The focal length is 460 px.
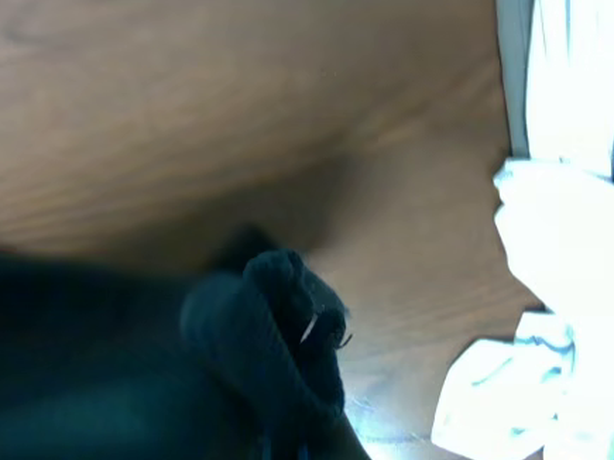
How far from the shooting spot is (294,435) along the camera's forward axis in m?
0.070

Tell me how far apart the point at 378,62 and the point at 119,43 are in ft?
0.822

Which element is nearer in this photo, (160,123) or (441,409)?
(441,409)

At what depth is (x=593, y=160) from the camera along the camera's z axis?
0.332 m

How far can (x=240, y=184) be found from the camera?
1.313 ft

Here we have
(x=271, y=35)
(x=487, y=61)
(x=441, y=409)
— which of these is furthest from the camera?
(x=271, y=35)

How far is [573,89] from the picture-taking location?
1.123ft

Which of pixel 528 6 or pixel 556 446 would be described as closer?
pixel 556 446

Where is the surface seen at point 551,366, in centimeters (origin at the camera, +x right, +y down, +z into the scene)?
(17.1, 9.6, 33.0)

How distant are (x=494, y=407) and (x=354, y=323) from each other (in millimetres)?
116

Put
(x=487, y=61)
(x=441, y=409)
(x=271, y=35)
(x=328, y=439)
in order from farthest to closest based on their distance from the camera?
(x=271, y=35) → (x=487, y=61) → (x=441, y=409) → (x=328, y=439)

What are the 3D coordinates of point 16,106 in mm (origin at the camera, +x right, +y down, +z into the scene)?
(-293, -125, 444)

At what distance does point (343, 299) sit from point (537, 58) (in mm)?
238

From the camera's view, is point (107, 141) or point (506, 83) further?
point (107, 141)

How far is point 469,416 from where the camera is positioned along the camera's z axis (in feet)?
1.126

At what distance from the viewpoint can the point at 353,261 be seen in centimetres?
37.8

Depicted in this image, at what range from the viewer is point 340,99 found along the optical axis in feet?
1.302

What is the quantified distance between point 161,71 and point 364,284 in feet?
0.892

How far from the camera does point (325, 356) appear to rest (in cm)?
9.0

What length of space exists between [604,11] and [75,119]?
0.456 metres

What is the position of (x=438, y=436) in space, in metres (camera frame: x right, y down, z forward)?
(0.098, 0.155, 0.348)

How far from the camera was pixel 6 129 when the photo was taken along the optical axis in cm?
44.2

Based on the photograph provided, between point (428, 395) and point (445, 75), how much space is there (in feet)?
0.849
